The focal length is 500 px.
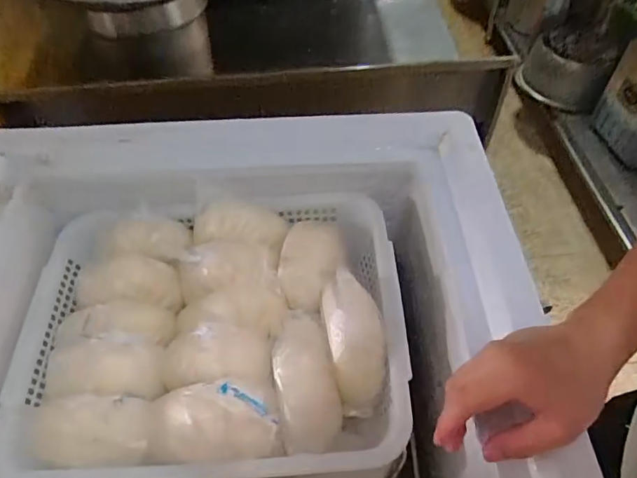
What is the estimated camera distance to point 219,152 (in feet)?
2.089

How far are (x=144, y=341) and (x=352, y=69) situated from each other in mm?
476

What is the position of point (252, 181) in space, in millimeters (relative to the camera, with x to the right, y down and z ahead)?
(-86, -76, 653)

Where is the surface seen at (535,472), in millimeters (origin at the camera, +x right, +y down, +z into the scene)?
(183, 198, 423)

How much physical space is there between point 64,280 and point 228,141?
28.4 centimetres

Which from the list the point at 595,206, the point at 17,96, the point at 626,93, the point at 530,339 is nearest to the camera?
the point at 530,339

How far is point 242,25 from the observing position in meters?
1.118

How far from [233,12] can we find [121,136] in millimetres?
542

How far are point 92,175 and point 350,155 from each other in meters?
0.335

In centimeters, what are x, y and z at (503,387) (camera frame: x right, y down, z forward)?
(13.8, 11.1, 37.4)

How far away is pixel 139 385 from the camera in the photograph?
54.4 cm

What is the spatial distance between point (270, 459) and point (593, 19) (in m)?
2.201

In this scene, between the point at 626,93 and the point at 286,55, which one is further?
the point at 626,93

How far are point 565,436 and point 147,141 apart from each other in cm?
55.7

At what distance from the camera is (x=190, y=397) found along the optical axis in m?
0.493

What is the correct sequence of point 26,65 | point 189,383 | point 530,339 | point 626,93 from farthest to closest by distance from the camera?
point 626,93 > point 26,65 > point 189,383 > point 530,339

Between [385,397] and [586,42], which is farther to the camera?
[586,42]

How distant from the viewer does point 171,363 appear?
555 mm

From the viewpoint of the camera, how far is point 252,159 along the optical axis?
0.636m

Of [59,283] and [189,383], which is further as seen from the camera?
[59,283]

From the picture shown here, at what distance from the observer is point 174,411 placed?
1.670 feet

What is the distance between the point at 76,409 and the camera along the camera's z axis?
51.2cm

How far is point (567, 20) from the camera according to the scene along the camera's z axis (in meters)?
1.968
